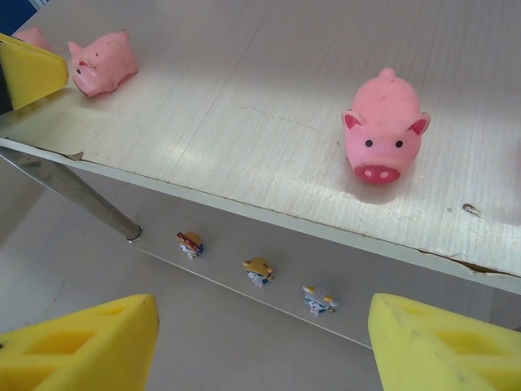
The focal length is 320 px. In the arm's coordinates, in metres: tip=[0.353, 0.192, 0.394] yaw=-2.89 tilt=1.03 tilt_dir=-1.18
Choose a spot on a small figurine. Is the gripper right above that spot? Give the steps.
Small figurine: pixel (259, 272)
Where the gripper would land: (323, 373)
Gap right in the picture ≈ -0.064 m
Gap up in the picture ≈ 0.103 m
Picture right, in the arm's axes = (cos(yaw), sin(yaw)) = (cos(-2.89), sin(-2.89)) = (-0.969, -0.249)
Picture up, in the arm's axes = (-sin(yaw), cos(yaw)) = (0.249, -0.969)
Move = gap right × picture right + gap up × picture up = -0.064 × (-0.969, -0.249) + 0.103 × (0.249, -0.969) = (0.088, -0.084) m
Target = tip + move = (0.353, 0.192) + (0.088, -0.084) = (0.441, 0.108) m
Length of the move = √(0.088² + (-0.084)²) = 0.122 m
Lined up (within 0.02 m)? 0.122 ≥ 0.02, so no
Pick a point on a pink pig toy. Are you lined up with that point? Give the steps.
Pink pig toy: pixel (386, 124)
Where the gripper would land: (323, 373)
Gap right in the picture ≈ 0.048 m
Gap up in the picture ≈ 0.068 m
Picture right, in the arm's axes = (cos(yaw), sin(yaw)) = (cos(-2.89), sin(-2.89)) = (-0.969, -0.249)
Picture up, in the arm's axes = (-sin(yaw), cos(yaw)) = (0.249, -0.969)
Move = gap right × picture right + gap up × picture up = 0.048 × (-0.969, -0.249) + 0.068 × (0.249, -0.969) = (-0.030, -0.078) m
Target = tip + move = (0.353, 0.192) + (-0.030, -0.078) = (0.323, 0.114) m
Length of the move = √((-0.030)² + (-0.078)²) = 0.084 m
Lined up (within 0.02 m)? 0.084 ≥ 0.02, so no
